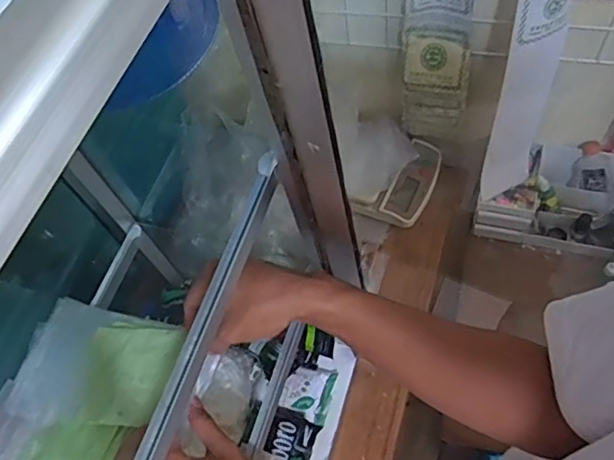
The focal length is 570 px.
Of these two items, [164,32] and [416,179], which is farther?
[416,179]

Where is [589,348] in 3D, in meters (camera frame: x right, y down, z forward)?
(0.197, 0.083, 0.394)

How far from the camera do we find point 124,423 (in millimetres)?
524

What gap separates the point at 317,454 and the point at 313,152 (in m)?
0.47

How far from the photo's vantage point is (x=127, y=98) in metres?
0.57

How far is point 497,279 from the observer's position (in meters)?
0.92

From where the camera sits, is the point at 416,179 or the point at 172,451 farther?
the point at 416,179

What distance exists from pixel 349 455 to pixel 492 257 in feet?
1.34

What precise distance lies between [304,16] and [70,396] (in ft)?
1.46

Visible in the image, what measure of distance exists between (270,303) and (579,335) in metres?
0.24

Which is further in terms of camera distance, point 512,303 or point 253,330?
point 512,303

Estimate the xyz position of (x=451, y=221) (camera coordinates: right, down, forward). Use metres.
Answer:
(0.240, -0.014, 0.936)

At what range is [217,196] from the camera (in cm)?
85.2

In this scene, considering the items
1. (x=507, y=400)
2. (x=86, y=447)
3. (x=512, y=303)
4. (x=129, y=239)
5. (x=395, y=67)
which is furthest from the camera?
(x=512, y=303)

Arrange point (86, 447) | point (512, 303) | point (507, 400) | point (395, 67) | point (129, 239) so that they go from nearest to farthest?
1. point (507, 400)
2. point (86, 447)
3. point (129, 239)
4. point (395, 67)
5. point (512, 303)

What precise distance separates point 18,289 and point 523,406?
21.55 inches

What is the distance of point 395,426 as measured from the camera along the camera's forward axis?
0.76 metres

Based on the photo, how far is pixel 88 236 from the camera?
70.7 cm

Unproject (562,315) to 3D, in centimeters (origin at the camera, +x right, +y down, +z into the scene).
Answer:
(19.3, 6.5, 42.7)

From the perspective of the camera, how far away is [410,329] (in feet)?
1.55

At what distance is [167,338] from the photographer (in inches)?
22.24

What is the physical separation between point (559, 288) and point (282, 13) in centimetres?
77.8

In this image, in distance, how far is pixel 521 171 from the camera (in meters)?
1.00
